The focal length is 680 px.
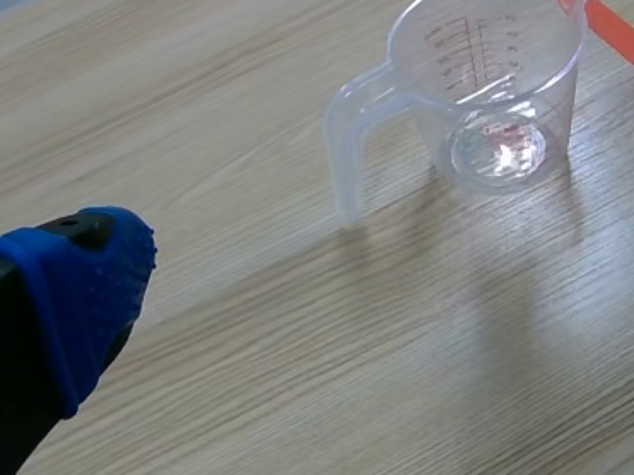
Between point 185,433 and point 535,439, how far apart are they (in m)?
0.164

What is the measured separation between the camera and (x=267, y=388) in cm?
33.3

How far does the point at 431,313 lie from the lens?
329mm

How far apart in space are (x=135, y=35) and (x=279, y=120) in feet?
0.582

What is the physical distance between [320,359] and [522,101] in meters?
0.155

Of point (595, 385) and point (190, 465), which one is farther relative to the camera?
point (190, 465)

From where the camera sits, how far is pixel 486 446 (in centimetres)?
28.7

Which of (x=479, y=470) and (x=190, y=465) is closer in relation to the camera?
(x=479, y=470)

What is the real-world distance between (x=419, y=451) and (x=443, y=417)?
18 millimetres

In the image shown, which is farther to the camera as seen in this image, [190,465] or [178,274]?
[178,274]

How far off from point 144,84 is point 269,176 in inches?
5.88

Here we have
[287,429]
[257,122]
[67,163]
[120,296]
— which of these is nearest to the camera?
[120,296]

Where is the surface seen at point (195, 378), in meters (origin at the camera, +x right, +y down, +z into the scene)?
(-0.061, 0.071, 0.348)

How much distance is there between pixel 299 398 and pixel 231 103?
220 mm

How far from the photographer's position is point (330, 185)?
0.393m

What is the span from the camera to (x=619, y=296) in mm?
305

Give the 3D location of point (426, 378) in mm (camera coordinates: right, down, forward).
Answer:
(51, 65, 312)

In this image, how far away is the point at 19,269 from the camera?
8.5 cm

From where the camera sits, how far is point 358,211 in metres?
0.372

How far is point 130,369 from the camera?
0.363 metres

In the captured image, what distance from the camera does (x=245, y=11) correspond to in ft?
1.679

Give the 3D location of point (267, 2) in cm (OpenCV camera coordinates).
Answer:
(-3.8, -18.0, 51.1)

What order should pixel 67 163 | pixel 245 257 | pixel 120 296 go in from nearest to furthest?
pixel 120 296 → pixel 245 257 → pixel 67 163
